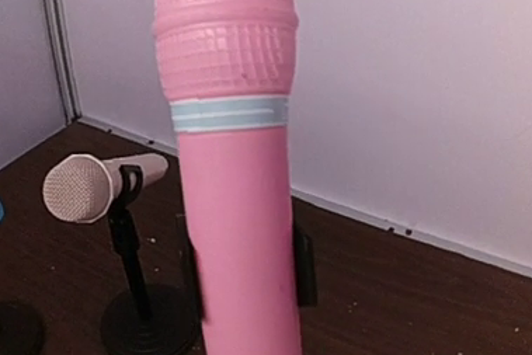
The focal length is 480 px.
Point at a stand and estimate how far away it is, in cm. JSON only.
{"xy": [150, 323], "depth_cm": 47.7}
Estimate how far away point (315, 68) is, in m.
0.620
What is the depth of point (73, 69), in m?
0.830
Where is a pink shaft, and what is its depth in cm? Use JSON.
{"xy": [235, 174], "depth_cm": 13.2}
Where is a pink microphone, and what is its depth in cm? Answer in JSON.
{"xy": [225, 13], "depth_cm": 12.0}
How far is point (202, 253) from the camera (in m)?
0.138
